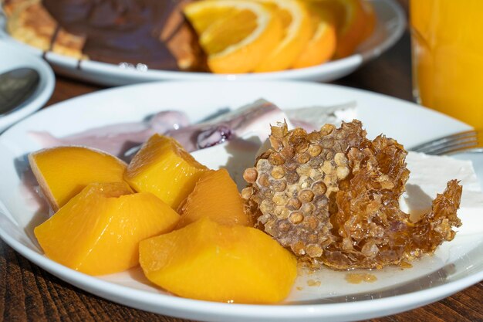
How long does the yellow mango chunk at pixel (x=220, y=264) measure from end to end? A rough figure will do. about 2 in
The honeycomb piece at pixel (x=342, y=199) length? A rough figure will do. about 3 in
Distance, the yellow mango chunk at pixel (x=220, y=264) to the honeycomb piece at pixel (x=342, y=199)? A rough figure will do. about 2 in
